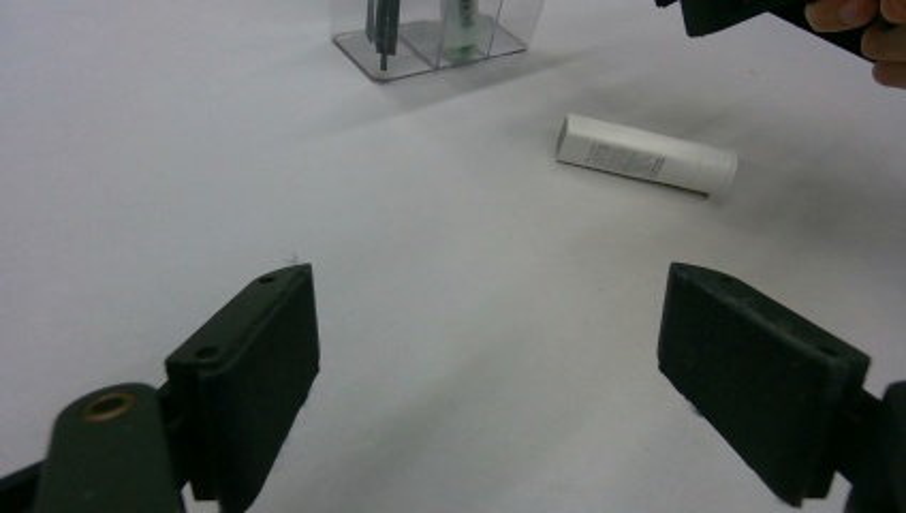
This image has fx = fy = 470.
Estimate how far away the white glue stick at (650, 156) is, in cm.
24.0
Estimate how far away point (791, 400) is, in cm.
6.8
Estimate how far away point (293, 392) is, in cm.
8.2
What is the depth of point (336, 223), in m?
0.194
